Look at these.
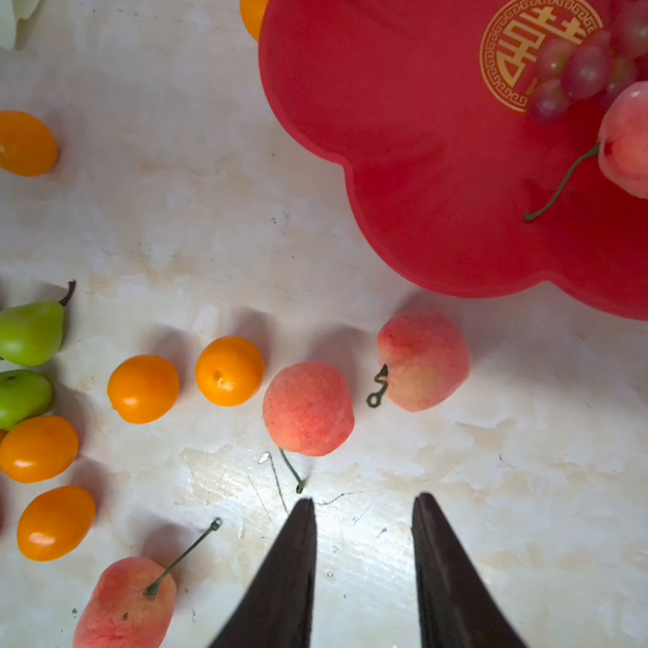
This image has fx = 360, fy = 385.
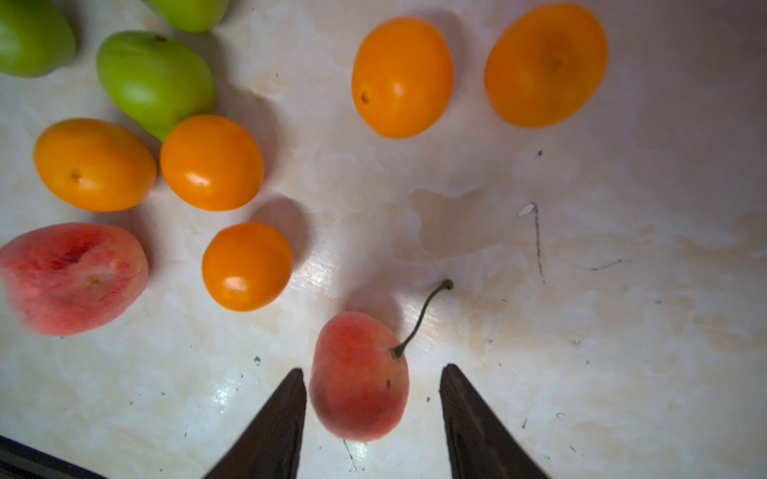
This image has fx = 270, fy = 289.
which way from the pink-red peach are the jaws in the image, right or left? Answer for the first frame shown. left
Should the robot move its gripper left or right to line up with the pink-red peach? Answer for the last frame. left
